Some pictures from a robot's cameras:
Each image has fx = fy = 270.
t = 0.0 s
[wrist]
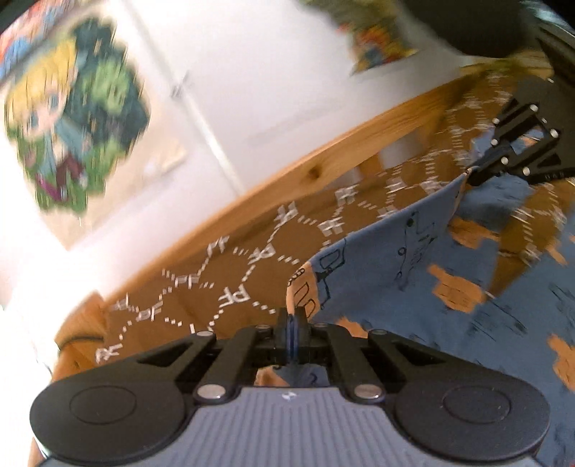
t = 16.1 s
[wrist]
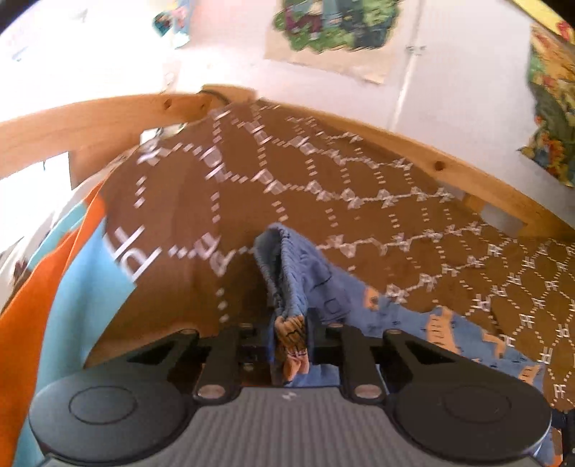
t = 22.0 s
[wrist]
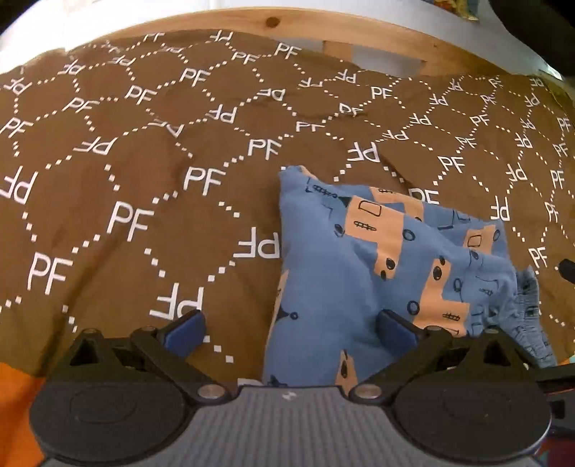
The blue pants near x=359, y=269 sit 14.2 centimeters from the camera.
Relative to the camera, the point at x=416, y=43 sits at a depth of 31.6 centimeters.
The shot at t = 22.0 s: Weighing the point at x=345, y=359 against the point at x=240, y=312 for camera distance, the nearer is the point at x=345, y=359.
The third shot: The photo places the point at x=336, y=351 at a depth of 11.5 centimeters.
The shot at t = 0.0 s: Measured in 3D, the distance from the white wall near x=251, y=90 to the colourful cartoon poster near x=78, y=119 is 31.6 centimeters.
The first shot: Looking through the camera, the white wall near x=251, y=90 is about 40.8 centimeters away.
